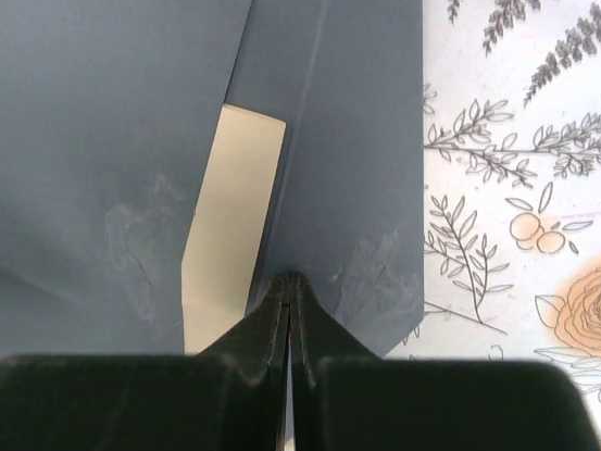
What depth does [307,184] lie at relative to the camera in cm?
13.2

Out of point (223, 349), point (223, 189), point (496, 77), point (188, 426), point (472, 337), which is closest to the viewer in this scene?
point (188, 426)

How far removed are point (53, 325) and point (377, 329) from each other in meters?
0.130

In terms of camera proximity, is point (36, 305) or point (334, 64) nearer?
point (334, 64)

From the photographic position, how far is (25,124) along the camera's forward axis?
0.132 meters

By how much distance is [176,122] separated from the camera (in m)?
0.127

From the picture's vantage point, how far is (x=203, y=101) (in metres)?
0.123

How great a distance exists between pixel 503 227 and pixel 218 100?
0.095 meters

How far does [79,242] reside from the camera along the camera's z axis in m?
0.150

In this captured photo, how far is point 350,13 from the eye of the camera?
10.9 centimetres

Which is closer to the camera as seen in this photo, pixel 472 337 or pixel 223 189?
pixel 223 189

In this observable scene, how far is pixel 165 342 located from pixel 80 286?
0.128 feet

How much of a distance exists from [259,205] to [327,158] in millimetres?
27

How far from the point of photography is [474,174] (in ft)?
0.417

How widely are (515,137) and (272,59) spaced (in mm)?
72

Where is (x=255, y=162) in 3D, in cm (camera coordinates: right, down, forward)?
(-1.4, -1.9, 12.9)

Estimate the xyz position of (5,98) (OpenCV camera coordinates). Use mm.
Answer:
(-91, -39, 129)

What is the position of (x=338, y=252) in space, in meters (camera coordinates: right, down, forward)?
(0.013, 0.009, 0.142)

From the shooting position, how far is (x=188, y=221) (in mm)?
141

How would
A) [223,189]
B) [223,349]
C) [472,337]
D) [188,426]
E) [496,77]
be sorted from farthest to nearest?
[472,337] > [223,189] > [496,77] > [223,349] > [188,426]

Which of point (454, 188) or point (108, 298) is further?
point (108, 298)

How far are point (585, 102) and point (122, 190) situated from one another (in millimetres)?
139

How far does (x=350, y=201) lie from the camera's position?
133 mm
